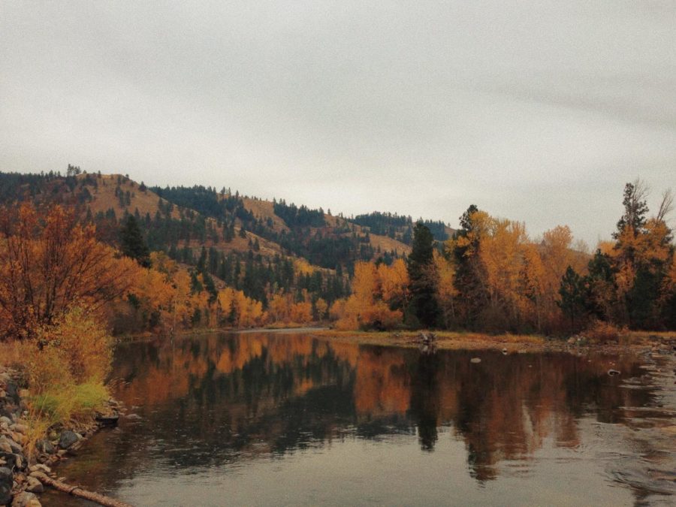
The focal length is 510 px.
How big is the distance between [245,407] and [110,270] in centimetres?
1206

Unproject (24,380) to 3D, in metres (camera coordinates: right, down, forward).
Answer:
(-13.70, 5.54, 22.20)

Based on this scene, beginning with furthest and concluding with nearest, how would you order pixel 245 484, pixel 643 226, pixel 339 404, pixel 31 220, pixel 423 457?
pixel 643 226, pixel 339 404, pixel 31 220, pixel 423 457, pixel 245 484

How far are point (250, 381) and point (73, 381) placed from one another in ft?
59.8

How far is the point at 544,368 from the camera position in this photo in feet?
144

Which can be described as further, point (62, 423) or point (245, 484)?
point (62, 423)

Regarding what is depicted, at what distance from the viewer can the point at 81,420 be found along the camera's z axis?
913 inches

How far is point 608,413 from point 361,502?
1682cm

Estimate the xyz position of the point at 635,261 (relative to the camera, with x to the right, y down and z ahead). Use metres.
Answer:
(39.07, 0.99, 66.69)

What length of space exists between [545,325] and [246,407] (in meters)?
54.3

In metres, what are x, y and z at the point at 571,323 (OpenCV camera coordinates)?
(31.23, 9.35, 68.06)

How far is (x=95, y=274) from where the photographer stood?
28953mm

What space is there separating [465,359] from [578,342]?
1951 cm

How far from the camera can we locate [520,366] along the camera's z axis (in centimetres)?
4506

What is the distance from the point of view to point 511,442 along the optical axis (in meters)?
20.9

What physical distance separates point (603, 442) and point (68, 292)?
26818mm

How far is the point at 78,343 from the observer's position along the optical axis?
2575 centimetres

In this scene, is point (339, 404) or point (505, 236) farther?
point (505, 236)

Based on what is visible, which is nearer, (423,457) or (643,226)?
(423,457)

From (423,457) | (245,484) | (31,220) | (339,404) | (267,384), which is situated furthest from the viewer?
(267,384)

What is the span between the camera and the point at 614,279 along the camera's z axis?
66000mm

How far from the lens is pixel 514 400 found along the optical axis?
29.9m

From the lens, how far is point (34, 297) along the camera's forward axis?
27938 mm
